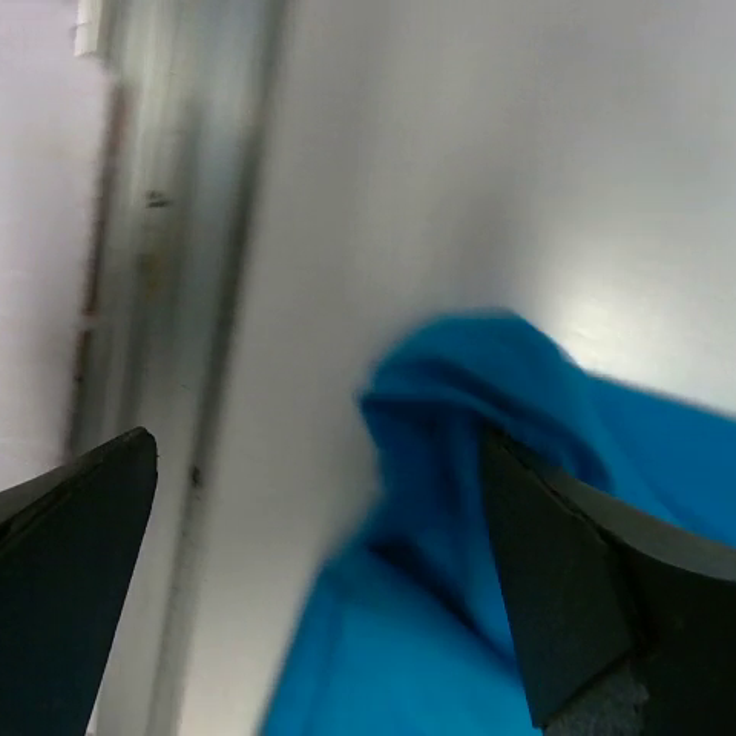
Laterally, the blue cloth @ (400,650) lies away from the gripper tips by 2.4 cm right.
